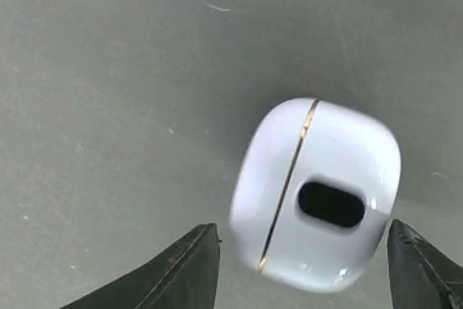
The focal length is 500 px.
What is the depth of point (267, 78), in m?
0.16
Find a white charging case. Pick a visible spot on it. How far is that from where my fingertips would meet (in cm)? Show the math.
Where the fingertips would meet: pixel (301, 237), depth ≈ 14.9 cm
White charging case: pixel (319, 181), depth ≈ 13.3 cm
Forward = object depth - fingertip depth = 13.3 - 14.9 = -1.6 cm
Right of the fingertips ≈ 0.5 cm
Down from the fingertips ≈ -1.7 cm
Straight-line distance = √(forward² + right² + down²) = √((-1.6)² + 0.5² + (-1.7)²) = 2.4 cm
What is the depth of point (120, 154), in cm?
18.3
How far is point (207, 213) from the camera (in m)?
0.18
